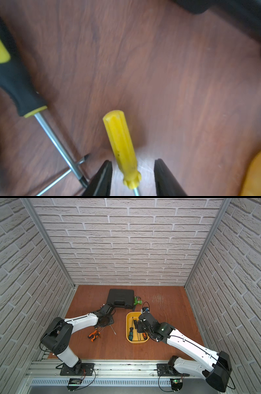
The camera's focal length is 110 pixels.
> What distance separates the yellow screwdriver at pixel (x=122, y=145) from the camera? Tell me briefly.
The depth is 9.2cm.
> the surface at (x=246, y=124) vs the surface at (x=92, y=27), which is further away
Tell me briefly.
The surface at (x=246, y=124) is further.
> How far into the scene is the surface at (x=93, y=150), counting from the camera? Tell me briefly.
Estimated at 10.4cm.
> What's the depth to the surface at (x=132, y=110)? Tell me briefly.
Approximately 10.8cm.
